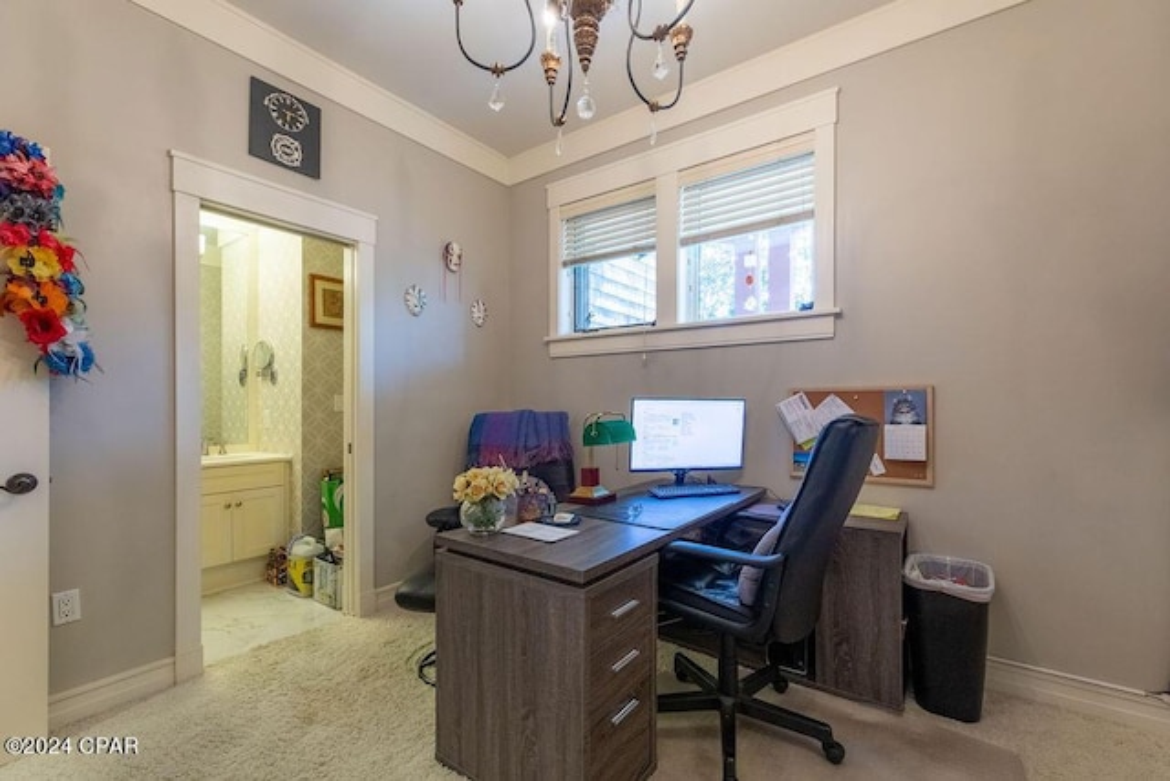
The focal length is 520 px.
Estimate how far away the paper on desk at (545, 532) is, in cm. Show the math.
Edge pixels: (502, 532), (579, 532)
True size ≈ 25.4 cm
Apparent size = 579 - 502 = 77 px
Depth = focal length · true size / apparent size = 520 · 25.4 / 77 = 171.5 cm
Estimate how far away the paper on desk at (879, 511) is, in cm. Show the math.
Edge pixels: (851, 510), (900, 515)
True size ≈ 21.2 cm
Apparent size = √((900 - 851)² + (515 - 510)²) = 49 px
Depth = focal length · true size / apparent size = 520 · 21.2 / 49 = 225.0 cm
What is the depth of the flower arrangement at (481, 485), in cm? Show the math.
Edge pixels: (452, 489), (519, 481)
True size ≈ 21.4 cm
Apparent size = √((519 - 452)² + (489 - 481)²) = 67 px
Depth = focal length · true size / apparent size = 520 · 21.4 / 67 = 166.1 cm
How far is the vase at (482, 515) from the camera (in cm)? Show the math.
Edge pixels: (459, 515), (506, 515)
True size ≈ 15.2 cm
Apparent size = 506 - 459 = 47 px
Depth = focal length · true size / apparent size = 520 · 15.2 / 47 = 168.2 cm
